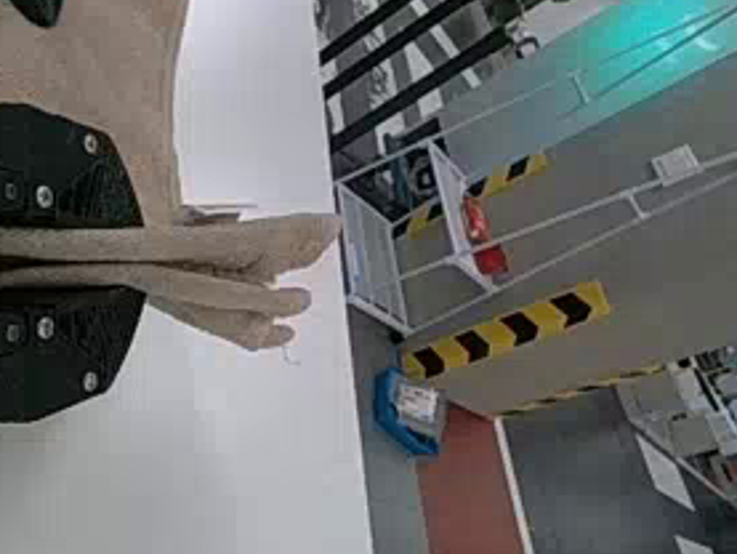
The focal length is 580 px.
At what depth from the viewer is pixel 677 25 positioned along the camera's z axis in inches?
79.10

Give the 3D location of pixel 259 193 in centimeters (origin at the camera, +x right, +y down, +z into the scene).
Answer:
(-8.7, -6.7, 45.4)

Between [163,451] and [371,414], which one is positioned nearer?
[163,451]

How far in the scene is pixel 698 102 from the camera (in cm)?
201.5

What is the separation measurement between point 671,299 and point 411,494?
1.103 meters

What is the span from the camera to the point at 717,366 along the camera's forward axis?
10048 mm

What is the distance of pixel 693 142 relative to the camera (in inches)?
77.74

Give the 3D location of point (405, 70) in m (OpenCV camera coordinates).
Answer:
(0.272, -1.546, 4.291)

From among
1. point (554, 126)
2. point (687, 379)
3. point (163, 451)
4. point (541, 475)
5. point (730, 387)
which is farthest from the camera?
point (730, 387)

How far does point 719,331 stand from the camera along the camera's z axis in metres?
2.245

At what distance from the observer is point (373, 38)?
12.943 feet

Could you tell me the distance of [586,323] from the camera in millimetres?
2087

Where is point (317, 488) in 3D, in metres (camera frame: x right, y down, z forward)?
(-0.032, 0.133, 0.366)

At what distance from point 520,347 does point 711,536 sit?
23.293ft

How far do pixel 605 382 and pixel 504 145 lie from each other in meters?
1.120

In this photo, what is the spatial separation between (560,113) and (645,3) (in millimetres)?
570

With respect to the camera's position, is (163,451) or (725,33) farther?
(725,33)

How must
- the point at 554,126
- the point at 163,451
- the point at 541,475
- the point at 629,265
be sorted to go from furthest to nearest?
1. the point at 541,475
2. the point at 554,126
3. the point at 629,265
4. the point at 163,451

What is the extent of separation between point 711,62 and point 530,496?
2088 mm

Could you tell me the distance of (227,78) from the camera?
48.6 cm

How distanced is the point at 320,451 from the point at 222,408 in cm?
8.5

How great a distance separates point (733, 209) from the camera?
1.802 m

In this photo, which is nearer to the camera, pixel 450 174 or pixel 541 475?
pixel 450 174
